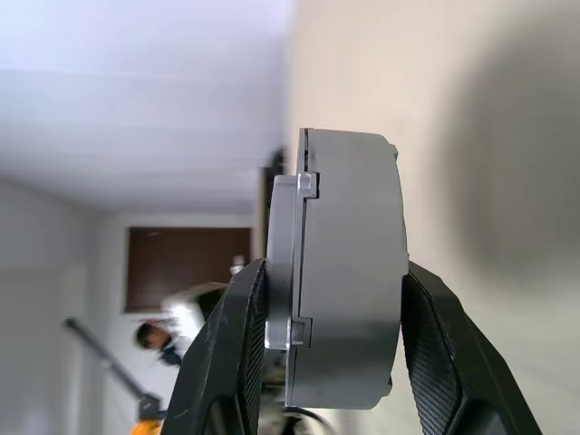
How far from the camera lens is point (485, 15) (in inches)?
5.59

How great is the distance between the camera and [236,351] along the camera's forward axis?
2.58 inches

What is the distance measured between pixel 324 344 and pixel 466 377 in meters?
0.031

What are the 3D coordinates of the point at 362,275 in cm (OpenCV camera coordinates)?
(1.7, 1.3, 8.0)

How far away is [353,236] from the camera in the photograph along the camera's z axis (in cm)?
8.2

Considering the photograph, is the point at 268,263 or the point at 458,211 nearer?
the point at 268,263

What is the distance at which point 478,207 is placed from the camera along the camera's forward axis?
146mm

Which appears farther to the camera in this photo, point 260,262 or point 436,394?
point 260,262

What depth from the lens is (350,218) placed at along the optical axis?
84 mm

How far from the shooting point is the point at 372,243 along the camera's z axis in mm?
81

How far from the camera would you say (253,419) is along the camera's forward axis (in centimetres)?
6.9

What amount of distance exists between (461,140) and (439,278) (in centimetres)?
9.8

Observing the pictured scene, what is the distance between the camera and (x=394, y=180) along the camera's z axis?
0.291 ft

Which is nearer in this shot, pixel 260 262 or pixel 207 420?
pixel 207 420

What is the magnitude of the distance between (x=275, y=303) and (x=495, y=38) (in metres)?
0.131

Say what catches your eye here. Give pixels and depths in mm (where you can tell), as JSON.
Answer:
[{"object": "housing", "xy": [352, 273], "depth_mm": 80}, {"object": "person", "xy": [154, 337]}, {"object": "flat grey lid", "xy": [282, 273], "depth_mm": 90}]

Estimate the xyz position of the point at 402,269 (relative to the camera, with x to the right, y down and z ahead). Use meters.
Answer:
(0.026, 0.012, 0.079)
